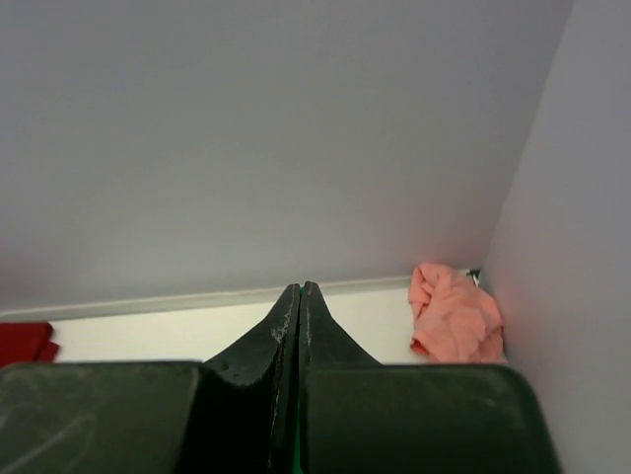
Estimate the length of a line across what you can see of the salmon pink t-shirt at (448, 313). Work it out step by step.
Physical size ≈ 16.4 cm
Endpoints: (413, 313), (500, 313)
Apparent size = 500 - 413 = 87 px
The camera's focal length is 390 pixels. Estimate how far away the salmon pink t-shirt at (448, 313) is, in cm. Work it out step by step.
Depth = focal length × physical size / apparent size = 390 × 16.4 / 87 = 73.5 cm
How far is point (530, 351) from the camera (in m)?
0.683
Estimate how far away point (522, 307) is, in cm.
70.6
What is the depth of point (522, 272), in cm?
69.5
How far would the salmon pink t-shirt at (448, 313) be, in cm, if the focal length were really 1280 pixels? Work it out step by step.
Depth = focal length × physical size / apparent size = 1280 × 16.4 / 87 = 241.3 cm
